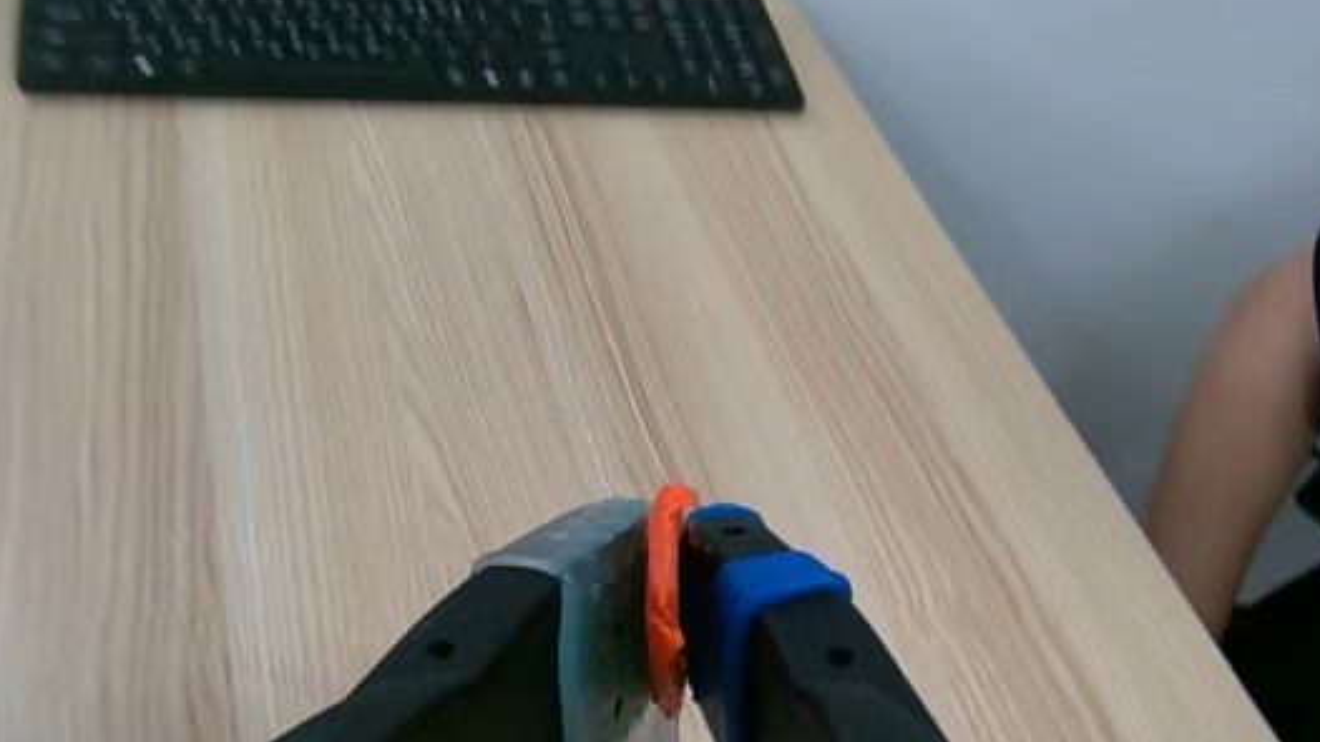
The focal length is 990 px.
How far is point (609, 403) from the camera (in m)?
0.446
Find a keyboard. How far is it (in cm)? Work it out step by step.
Pixel: (132, 21)
Edges: (24, 16), (778, 38)
Span in pixels = √((778 − 24)² + (38 − 16)²) = 754 px
Actual span ≈ 40.7 cm
Depth = focal length × actual span ÷ span in pixels = 990 × 40.7 ÷ 754 = 53.4 cm
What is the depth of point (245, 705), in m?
0.333
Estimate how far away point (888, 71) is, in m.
0.708
